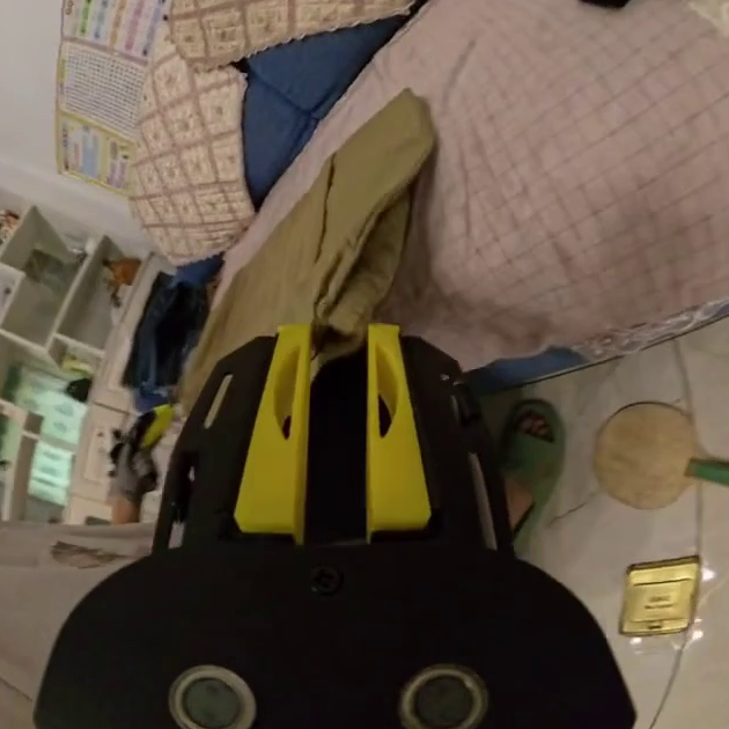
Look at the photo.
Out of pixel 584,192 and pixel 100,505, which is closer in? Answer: pixel 584,192
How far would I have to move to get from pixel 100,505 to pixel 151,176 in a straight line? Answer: approx. 178.6 centimetres
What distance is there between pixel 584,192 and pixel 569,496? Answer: approx. 66.4 centimetres
